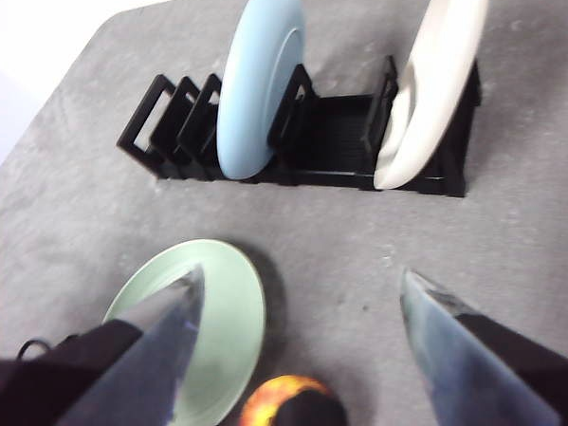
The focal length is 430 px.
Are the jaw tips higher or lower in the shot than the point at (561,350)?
In the shot, the jaw tips appear higher than the point at (561,350).

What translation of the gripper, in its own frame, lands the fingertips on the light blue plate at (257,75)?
You'd move 1.4in left, 1.5in up and 9.5in forward.

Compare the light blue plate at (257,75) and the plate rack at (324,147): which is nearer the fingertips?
Pretty sure it's the light blue plate.

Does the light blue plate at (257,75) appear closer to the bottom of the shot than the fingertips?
No.

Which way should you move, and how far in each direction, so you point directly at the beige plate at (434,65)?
Slide 3.2in right and 2.1in up.

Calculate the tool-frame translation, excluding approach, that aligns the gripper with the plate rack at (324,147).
Shift 1.0in right and 2.0in down.

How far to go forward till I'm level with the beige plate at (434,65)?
6.2in forward.

